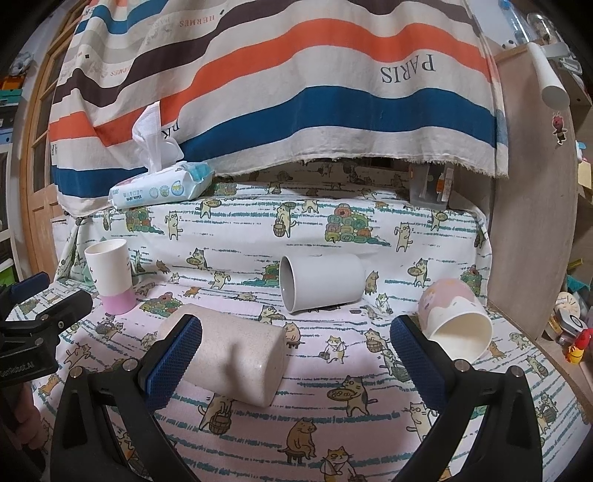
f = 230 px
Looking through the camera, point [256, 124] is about 0.346 m away.
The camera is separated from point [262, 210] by 0.349 m.
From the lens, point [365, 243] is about 0.351 m away.
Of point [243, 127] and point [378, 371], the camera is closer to point [378, 371].
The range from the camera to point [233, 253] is 0.360 m.
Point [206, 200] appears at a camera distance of 0.359 m.
